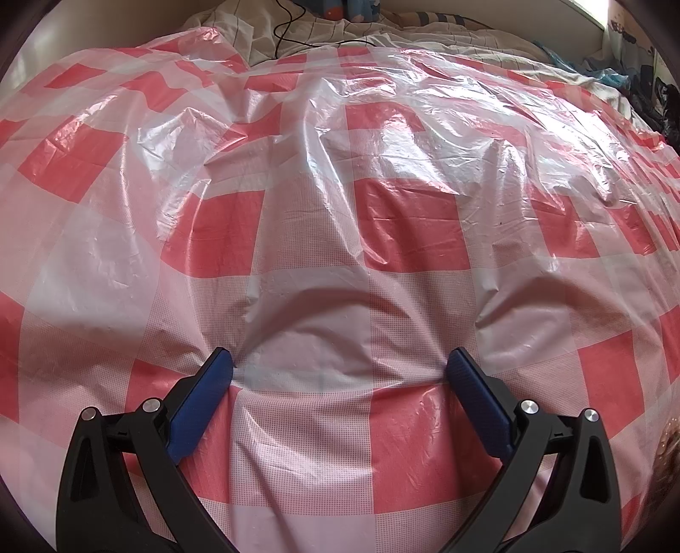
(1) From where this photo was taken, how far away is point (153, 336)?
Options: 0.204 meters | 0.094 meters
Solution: 0.094 meters
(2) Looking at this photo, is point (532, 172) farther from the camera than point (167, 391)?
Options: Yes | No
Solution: Yes
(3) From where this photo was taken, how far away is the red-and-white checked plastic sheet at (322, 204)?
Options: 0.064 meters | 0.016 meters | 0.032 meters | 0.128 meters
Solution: 0.128 meters
